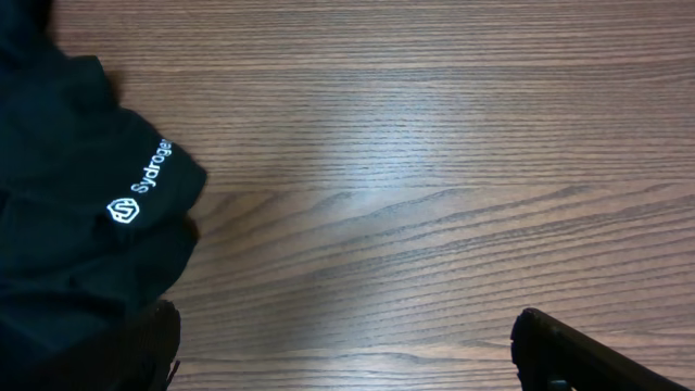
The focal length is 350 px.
Estimate how far the small white logo located at column 124, row 207 sits to the left or right of the gripper tips.
(A) 13.6 centimetres to the right (B) 13.6 centimetres to the left
=> B
tcp to the small white logo located at column 124, row 207 along the approach axis, how far
(A) 17.2 centimetres (B) 11.8 centimetres
=> B
